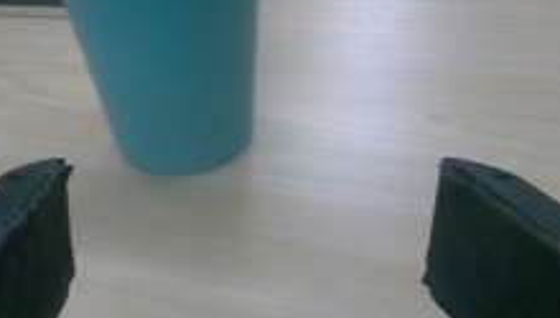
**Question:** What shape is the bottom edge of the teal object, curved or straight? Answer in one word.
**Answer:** Curved

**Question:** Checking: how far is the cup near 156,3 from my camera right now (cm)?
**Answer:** 16.7 centimetres

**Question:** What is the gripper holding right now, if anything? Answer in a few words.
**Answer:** Nothing, it is empty

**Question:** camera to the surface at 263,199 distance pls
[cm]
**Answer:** 20.5 centimetres

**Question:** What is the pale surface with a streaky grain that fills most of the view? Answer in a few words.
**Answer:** A wood-look tabletop or similar surface

